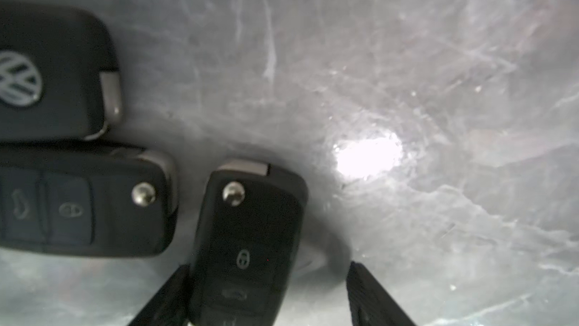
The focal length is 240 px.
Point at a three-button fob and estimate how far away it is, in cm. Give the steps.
Location: (59, 199)
Edges: (58, 253), (62, 146)
Size in pixels = √((62 - 58)² + (253 - 146)²) = 107 px
Real size ≈ 3.0 cm
Depth = focal length · real size / size in pixels = 240 · 3.0 / 107 = 6.7 cm
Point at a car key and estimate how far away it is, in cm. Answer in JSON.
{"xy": [248, 249], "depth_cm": 7.5}
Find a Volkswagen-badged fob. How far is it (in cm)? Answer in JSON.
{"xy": [26, 73], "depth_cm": 6.0}
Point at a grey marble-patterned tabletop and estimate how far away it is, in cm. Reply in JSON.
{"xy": [426, 73], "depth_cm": 7.7}
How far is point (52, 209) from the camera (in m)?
0.067
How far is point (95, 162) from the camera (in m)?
0.067
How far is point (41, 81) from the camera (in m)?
0.061
